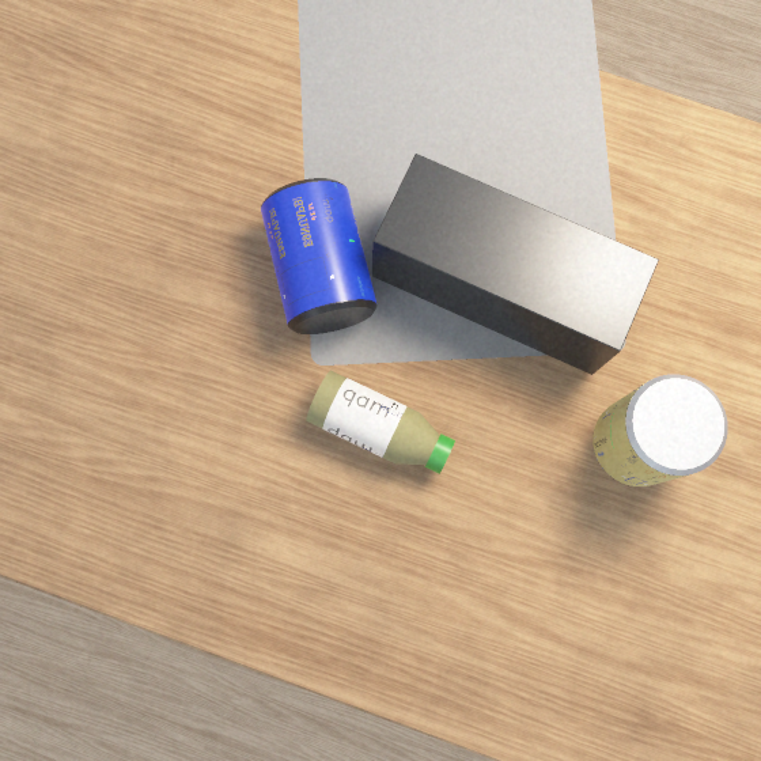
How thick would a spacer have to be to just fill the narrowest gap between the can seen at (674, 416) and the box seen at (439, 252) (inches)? 1.2 in
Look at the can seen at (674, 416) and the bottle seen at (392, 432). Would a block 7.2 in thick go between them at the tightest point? No
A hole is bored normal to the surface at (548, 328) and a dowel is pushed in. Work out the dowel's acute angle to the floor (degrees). 0°
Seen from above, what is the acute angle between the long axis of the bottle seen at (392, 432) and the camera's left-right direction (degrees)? 26°
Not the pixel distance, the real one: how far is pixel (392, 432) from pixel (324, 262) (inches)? 5.6 in
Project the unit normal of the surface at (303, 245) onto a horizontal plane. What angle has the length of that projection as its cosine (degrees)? 74°
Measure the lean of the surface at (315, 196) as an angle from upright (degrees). 76°
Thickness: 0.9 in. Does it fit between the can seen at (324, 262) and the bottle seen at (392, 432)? Yes
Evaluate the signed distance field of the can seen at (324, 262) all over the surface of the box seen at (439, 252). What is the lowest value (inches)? 0.2 in
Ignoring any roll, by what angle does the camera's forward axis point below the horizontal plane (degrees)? 79°
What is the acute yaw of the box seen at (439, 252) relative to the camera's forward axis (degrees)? 69°
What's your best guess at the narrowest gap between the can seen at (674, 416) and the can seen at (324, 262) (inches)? 8.0 in
